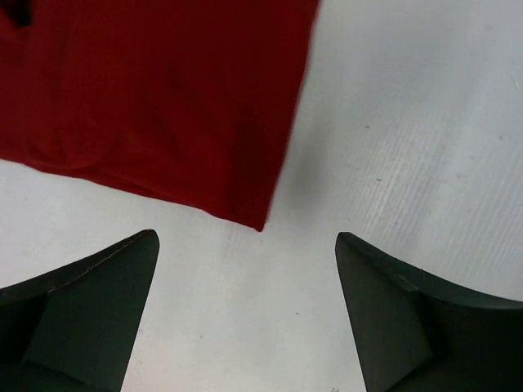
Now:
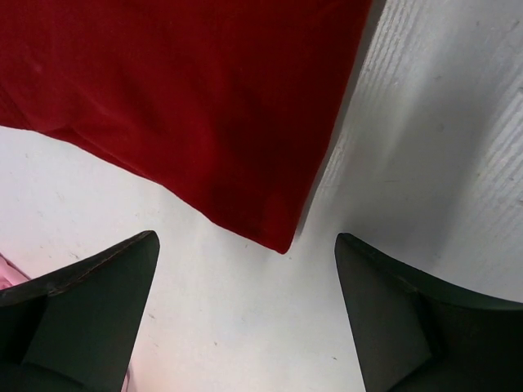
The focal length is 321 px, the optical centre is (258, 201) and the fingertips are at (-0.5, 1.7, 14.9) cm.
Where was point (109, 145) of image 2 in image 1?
[130, 173]
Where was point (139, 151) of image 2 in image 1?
[157, 174]
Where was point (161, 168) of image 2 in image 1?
[176, 185]
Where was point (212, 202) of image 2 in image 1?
[218, 203]
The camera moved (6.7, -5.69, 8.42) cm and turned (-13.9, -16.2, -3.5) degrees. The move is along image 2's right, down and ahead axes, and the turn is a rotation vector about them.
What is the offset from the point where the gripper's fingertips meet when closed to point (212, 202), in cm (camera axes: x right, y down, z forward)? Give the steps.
Match in image 1: (218, 203)
Lens distortion: small
Without the rotation = (218, 203) rotated by (13.9, 16.2, 3.5) degrees = (312, 123)
Parallax in x = 312 - 212 = 100 px
Pixels from centre = 312 - 258 = 54 px
Depth = (focal length * move right - pixels from centre * move ahead) / parallax = (321 * 6.7 - 54 * 8.42) / 100 = (2150.7 - 454.68) / 100 = 1696.02 / 100 = 17.0 cm
Right of the camera = (x - centre x) * depth / focal length = (212 - 258) * 17.0 / 321 = -2.4 cm
Down from the camera = (y - centre y) * depth / focal length = (202 - 201) * 17.0 / 321 = 0.1 cm
From the fingertips = (right, down, depth) - fingertips = (-2.4, 0.1, 17.0) - (-0.5, 1.7, 14.9) = (-1.9, -1.6, 2.1) cm
Between the fingers? no
